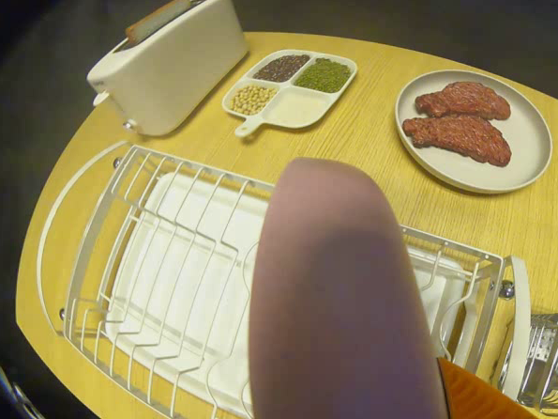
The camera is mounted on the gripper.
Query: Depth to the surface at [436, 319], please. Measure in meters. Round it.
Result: About 0.23 m from the camera.
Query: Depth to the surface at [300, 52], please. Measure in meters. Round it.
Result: About 0.43 m from the camera.
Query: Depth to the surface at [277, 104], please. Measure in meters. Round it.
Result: About 0.38 m from the camera.
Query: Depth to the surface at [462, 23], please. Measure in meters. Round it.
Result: About 0.34 m from the camera.
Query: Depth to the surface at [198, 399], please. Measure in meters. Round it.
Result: About 0.27 m from the camera.
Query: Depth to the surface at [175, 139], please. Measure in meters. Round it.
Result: About 0.42 m from the camera.
